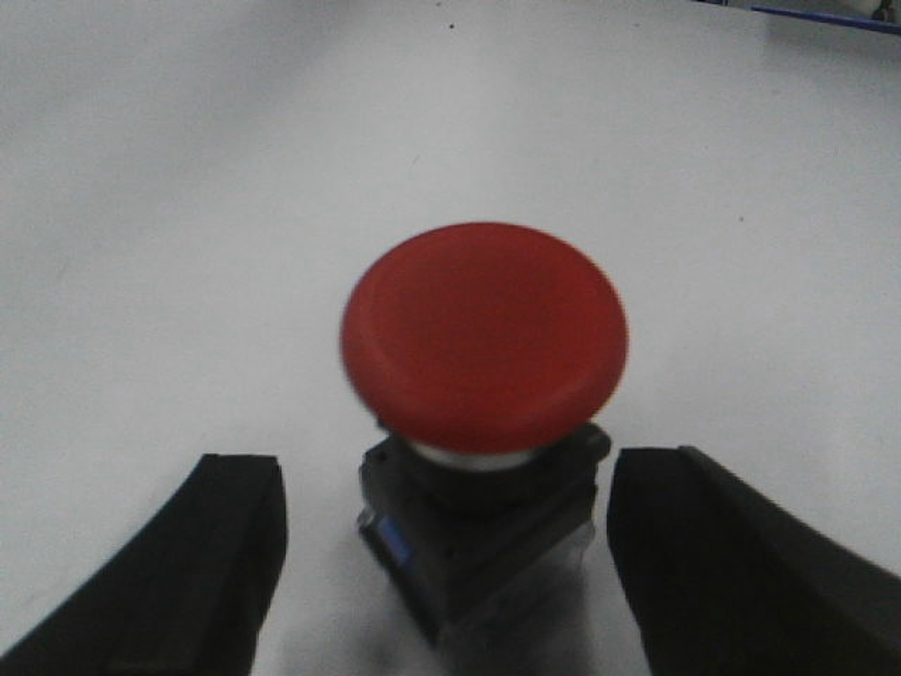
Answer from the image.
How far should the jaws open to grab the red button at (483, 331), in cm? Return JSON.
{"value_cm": 3.6}
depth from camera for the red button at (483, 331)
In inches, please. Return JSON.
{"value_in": 3.4}
